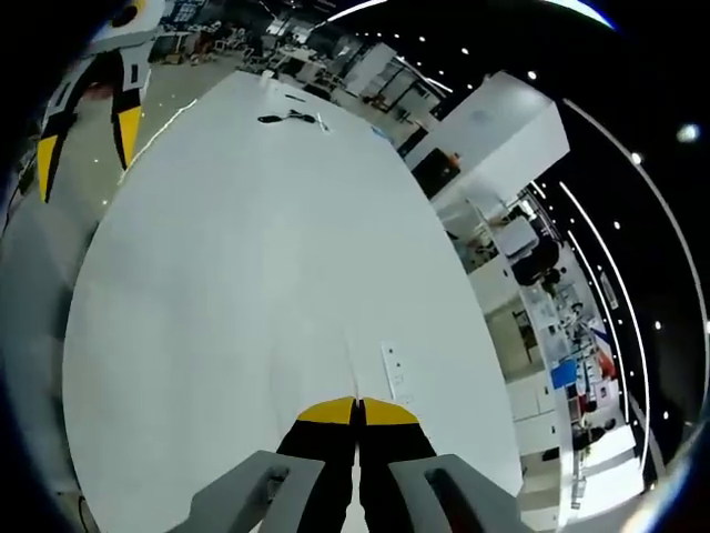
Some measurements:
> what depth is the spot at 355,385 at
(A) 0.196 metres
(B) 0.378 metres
(B) 0.378 metres
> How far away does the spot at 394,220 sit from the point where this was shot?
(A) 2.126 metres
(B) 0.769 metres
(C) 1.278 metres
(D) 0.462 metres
(B) 0.769 metres
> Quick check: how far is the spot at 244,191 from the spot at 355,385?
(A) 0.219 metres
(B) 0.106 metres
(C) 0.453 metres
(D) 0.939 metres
(C) 0.453 metres
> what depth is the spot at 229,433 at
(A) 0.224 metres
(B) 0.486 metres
(A) 0.224 metres
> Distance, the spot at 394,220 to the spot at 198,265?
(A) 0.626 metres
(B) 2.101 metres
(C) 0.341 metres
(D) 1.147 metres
(A) 0.626 metres
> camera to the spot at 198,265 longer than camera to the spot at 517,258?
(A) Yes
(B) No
(B) No
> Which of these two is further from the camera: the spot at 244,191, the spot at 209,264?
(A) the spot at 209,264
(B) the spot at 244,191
(B) the spot at 244,191
